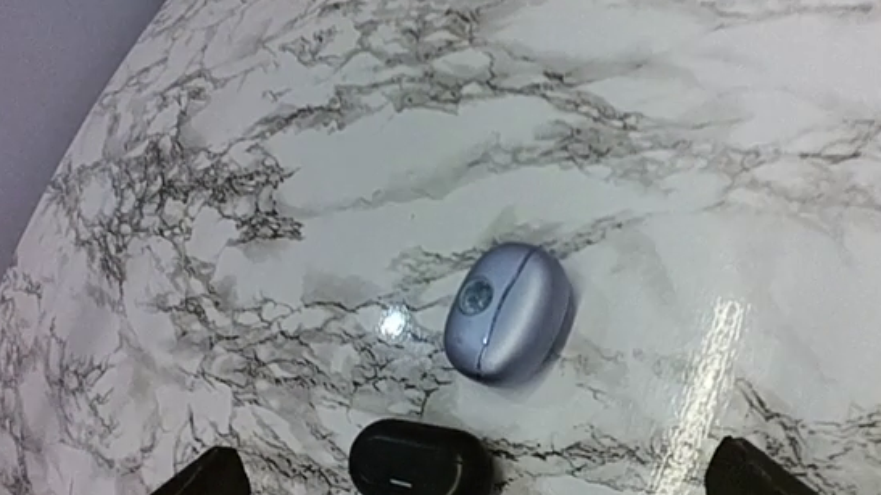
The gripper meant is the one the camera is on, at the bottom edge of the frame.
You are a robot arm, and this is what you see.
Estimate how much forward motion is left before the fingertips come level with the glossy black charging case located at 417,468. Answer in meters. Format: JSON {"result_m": 0.08}
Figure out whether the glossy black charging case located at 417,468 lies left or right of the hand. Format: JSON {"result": "left"}
